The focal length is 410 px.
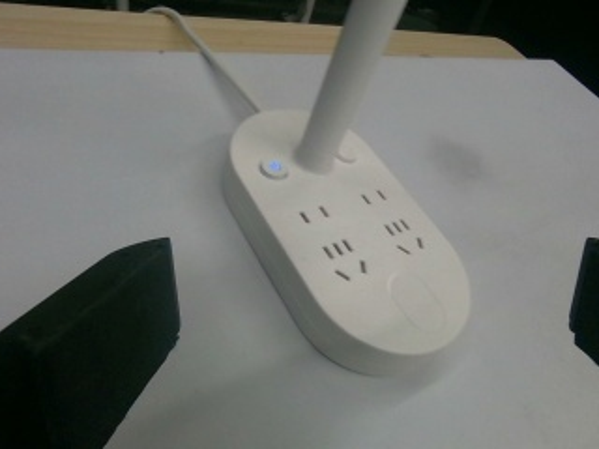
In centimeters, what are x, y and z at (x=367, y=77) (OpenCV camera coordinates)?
(3.4, -7.2, 19.6)

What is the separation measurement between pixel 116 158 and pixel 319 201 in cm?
12.4

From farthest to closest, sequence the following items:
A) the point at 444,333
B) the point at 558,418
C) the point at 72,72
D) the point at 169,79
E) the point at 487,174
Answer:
the point at 487,174, the point at 169,79, the point at 72,72, the point at 558,418, the point at 444,333

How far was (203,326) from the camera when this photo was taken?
0.661 feet

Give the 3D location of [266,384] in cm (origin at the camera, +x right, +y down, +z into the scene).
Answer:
(-1.5, 7.5, 19.2)

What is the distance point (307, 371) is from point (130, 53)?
10.37 inches

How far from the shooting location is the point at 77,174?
23.6cm

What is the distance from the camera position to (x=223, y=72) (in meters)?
0.321

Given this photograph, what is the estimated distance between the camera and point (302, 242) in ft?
0.681

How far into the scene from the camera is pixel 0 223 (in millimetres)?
208

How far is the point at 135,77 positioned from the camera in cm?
29.9

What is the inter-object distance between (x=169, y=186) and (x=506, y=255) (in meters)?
0.239

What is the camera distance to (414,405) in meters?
0.203

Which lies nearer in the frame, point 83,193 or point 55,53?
point 83,193

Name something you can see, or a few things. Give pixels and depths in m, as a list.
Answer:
- small button (274, 169): 0.231 m
- stem (343, 85): 0.198 m

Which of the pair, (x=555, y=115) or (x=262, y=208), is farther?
(x=555, y=115)

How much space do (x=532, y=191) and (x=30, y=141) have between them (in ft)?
1.247

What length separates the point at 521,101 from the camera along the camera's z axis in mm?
461
